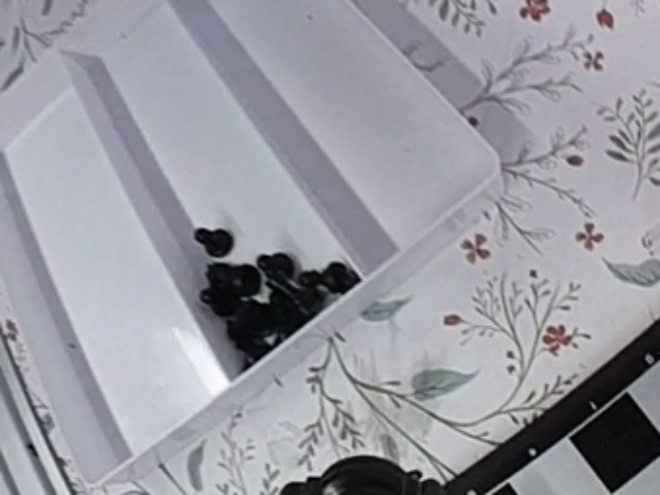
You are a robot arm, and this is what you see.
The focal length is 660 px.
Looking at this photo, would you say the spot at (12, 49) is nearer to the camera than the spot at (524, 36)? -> Nope
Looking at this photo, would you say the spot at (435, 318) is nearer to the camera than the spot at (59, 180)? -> Yep
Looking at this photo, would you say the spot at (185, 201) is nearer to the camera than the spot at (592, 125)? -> Nope
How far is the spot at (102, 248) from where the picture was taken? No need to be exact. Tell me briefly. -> Somewhere near 0.39 m.
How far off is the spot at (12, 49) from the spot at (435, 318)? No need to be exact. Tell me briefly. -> Estimated: 0.40 m.
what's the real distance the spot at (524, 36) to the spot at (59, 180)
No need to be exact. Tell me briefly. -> Straight line: 0.31 m.
